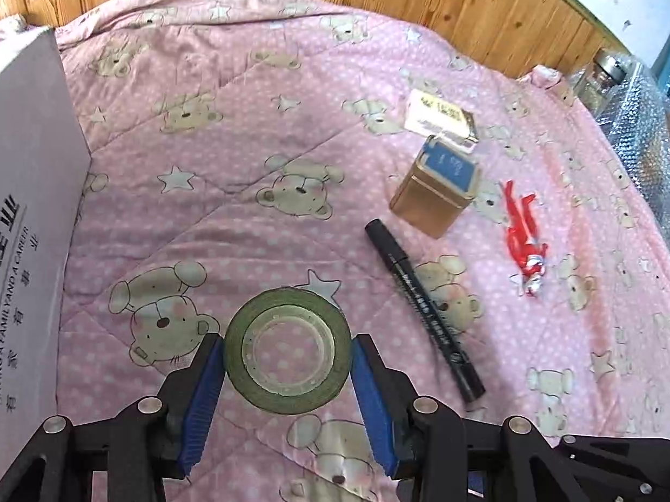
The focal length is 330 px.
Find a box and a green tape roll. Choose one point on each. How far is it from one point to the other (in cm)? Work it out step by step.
Box: pixel (438, 188), depth ≈ 20.0 cm
Green tape roll: pixel (282, 305), depth ≈ 12.9 cm
Gap in the image plane ≈ 12.0 cm
Depth gap = 20.0 − 12.9 = 7.1 cm
Distance = √(gap in the image plane² + depth gap²) = √(12.0² + 7.1²) = 13.9 cm
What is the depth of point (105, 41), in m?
0.291
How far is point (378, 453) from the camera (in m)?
0.075
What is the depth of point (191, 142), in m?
0.247
